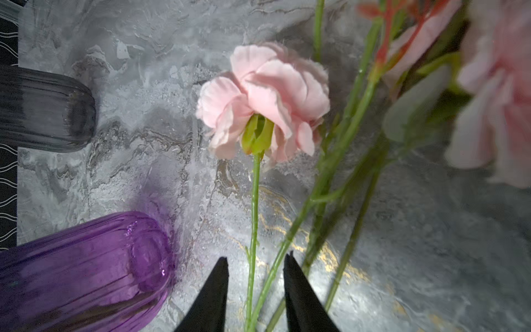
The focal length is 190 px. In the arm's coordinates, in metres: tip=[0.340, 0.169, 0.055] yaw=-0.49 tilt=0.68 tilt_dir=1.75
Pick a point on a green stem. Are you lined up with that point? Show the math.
Green stem: pixel (255, 230)
Going straight down, the gripper lands at: (287, 240)
Gap right in the picture ≈ -0.026 m
Gap up in the picture ≈ 0.003 m
Picture right, in the arm's axes = (cos(yaw), sin(yaw)) = (cos(-0.49), sin(-0.49)) = (0.882, -0.471)
Picture up, in the arm's axes = (-sin(yaw), cos(yaw)) = (0.471, 0.882)
Move = gap right · picture right + gap up · picture up = -0.026 · (0.882, -0.471) + 0.003 · (0.471, 0.882) = (-0.022, 0.015) m
Goal = tip + move = (0.340, 0.169) + (-0.022, 0.015) = (0.318, 0.184) m
Distance to move = √((-0.022)² + 0.015²) = 0.027 m
Lined up (within 0.02 m)? 0.027 ≥ 0.02, so no
